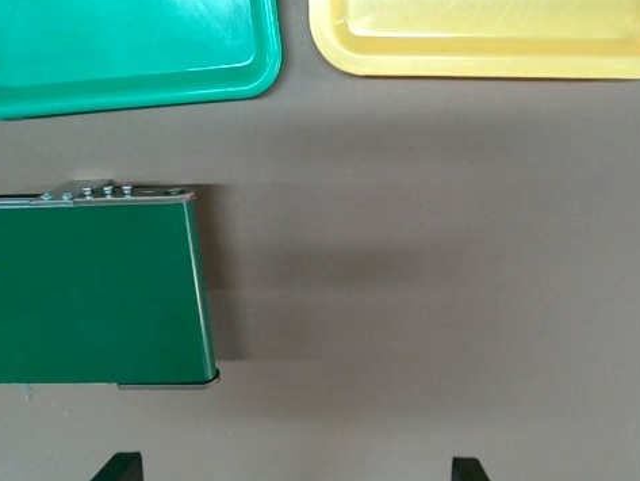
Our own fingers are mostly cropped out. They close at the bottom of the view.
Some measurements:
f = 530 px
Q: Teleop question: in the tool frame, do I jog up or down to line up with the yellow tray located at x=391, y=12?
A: Up.
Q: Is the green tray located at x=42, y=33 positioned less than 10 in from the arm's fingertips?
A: No.
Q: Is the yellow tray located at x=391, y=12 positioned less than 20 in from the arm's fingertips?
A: Yes.
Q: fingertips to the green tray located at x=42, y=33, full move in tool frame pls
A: 8.0 in to the left, then 8.4 in up, then 9.8 in forward.
